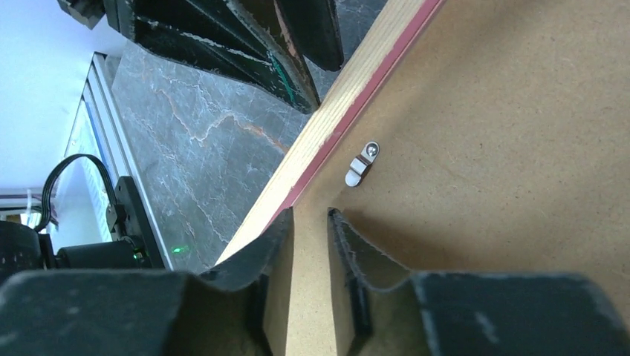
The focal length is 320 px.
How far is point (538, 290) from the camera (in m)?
0.032
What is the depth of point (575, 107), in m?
0.098
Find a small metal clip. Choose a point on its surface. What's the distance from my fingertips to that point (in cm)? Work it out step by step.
Where the fingertips would meet: at (309, 215), depth ≈ 15.0 cm
Small metal clip: at (362, 162), depth ≈ 14.5 cm
Forward = object depth - fingertip depth = 14.5 - 15.0 = -0.5 cm
Right of the fingertips ≈ 2.4 cm
Down from the fingertips ≈ -2.4 cm
Distance = √(forward² + right² + down²) = √((-0.5)² + 2.4² + (-2.4)²) = 3.4 cm
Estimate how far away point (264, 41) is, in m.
0.107
